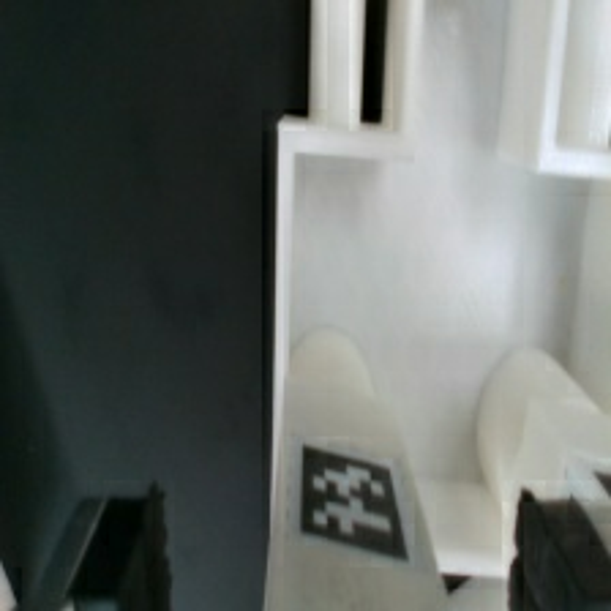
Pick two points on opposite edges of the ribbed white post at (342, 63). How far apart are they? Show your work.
True size ~ 1.4 cm
Endpoints: (313, 63), (362, 64)
Size in pixels = sqrt((362 - 313)**2 + (64 - 63)**2) = 49 px
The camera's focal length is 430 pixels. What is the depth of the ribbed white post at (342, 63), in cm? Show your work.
Distance = focal length * true size / size in pixels = 430 * 1.4 / 49 = 12.3 cm
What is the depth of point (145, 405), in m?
0.152
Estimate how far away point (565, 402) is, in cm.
12.6
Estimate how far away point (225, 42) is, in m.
0.134
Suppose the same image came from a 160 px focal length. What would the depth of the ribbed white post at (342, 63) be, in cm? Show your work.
Distance = focal length * true size / size in pixels = 160 * 1.4 / 49 = 4.6 cm
